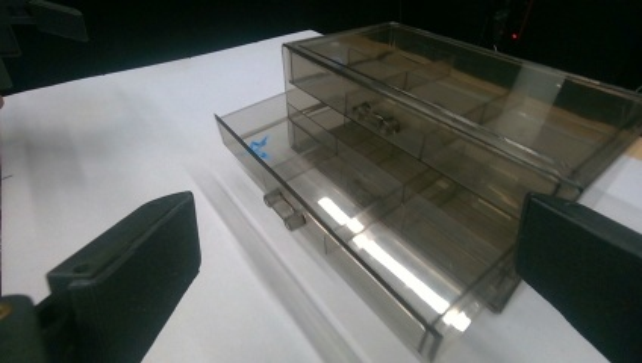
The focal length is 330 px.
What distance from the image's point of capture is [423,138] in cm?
19.5

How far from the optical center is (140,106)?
0.415 m

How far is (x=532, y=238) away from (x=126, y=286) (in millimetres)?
92

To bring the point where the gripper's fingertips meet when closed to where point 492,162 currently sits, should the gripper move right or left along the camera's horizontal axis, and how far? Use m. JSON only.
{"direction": "right", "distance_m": 0.078}

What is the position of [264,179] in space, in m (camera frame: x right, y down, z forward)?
(-0.040, -0.001, 0.232)

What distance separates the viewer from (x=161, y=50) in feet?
2.407

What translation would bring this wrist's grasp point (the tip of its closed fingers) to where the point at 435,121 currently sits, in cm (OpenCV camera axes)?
(5.5, -4.0, 7.2)

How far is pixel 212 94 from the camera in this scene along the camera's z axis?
0.444 m

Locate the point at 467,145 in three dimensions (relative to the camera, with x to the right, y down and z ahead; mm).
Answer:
(77, -19, 173)

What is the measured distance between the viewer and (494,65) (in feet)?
0.856

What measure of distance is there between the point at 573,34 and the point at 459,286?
1.869m

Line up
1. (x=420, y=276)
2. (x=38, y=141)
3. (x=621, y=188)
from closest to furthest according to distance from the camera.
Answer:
(x=420, y=276), (x=621, y=188), (x=38, y=141)

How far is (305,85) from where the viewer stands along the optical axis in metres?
0.277

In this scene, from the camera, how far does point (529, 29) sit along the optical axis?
1.715 meters

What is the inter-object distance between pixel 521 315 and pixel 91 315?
23.6 cm

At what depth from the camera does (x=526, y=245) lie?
0.085 metres

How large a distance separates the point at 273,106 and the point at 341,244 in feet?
0.540

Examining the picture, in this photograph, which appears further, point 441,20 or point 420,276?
point 441,20

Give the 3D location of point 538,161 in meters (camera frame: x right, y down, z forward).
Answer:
(0.100, -0.009, 0.150)

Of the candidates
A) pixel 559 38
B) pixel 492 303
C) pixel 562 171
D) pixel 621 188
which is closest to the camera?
pixel 562 171

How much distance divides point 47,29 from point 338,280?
332 millimetres

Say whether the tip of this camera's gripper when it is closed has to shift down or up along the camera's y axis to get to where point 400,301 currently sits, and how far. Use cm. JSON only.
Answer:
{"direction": "down", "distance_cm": 4.7}

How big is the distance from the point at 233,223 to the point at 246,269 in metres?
0.048

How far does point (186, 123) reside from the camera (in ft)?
1.263

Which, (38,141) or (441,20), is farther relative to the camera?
(441,20)

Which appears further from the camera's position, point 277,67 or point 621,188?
point 277,67

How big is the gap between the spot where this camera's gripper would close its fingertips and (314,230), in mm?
86
